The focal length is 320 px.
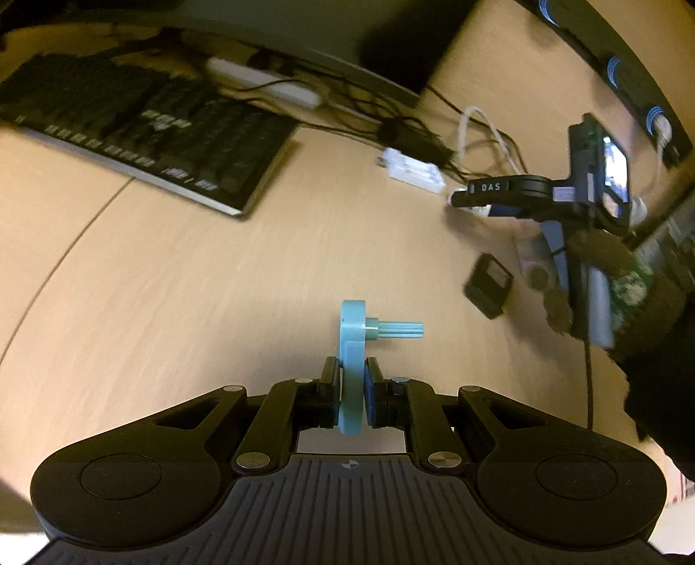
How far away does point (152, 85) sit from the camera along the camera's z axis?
23.1 centimetres

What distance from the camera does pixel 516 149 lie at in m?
0.465

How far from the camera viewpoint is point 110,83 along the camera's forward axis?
0.695 feet

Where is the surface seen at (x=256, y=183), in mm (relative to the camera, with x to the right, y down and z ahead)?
(-73, -84, 244)

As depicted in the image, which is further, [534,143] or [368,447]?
[534,143]

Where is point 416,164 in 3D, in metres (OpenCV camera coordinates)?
(0.093, -0.164, 0.406)

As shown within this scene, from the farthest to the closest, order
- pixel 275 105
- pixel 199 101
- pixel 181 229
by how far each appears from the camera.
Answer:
1. pixel 275 105
2. pixel 199 101
3. pixel 181 229

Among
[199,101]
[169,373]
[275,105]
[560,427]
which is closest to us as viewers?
[560,427]

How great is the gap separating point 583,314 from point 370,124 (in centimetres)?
38.8

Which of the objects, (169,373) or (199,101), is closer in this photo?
(169,373)

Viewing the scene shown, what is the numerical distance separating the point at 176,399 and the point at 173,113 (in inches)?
9.34

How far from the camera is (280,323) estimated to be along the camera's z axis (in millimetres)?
212

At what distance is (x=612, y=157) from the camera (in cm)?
18.3

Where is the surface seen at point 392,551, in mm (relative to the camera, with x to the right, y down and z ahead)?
(7, 40, 37)

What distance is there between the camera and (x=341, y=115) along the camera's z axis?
42.6 centimetres

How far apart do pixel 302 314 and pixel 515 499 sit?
0.622 ft

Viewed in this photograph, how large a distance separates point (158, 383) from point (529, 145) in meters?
0.595

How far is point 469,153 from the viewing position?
0.492 m

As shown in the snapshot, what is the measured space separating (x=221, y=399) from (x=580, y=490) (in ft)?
0.300

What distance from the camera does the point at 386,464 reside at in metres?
0.059

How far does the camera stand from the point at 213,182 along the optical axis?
0.223 metres

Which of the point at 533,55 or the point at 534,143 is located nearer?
the point at 533,55

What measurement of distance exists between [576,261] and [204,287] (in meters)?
0.279
